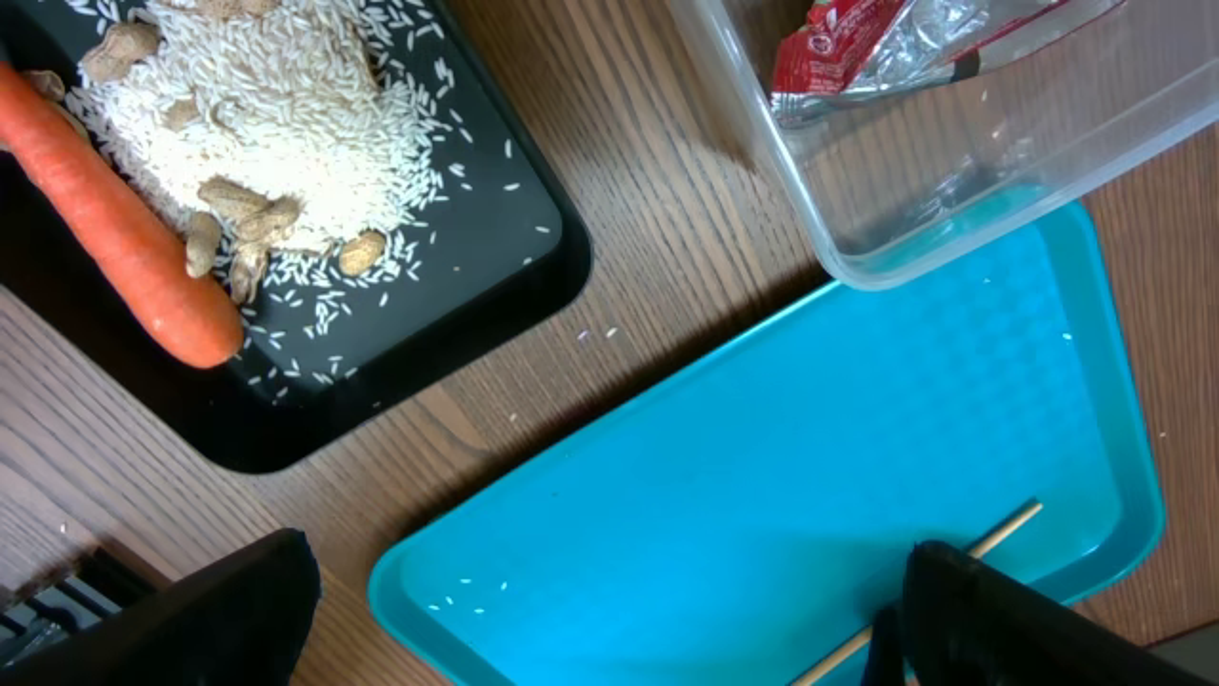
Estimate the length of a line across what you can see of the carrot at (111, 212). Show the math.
Actual size ≈ 2.5 cm
Edge pixels: (80, 241), (134, 193)
Size in pixels = sqrt((134 - 80)^2 + (241 - 193)^2) = 72 px
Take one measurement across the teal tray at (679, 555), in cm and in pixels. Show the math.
Actual size ≈ 43.1 cm
Edge pixels: (387, 629), (1132, 383)
Size in pixels = sqrt((1132 - 387)^2 + (629 - 383)^2) = 785 px
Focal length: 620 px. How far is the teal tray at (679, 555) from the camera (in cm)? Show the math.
Distance from the camera = focal length * actual size / size in pixels = 620 * 43.1 / 785 = 34.0 cm
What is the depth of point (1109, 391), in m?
0.338
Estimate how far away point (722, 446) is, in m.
0.333
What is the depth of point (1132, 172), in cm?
28.9
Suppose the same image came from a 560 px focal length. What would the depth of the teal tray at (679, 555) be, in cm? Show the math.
Distance from the camera = focal length * actual size / size in pixels = 560 * 43.1 / 785 = 30.7 cm
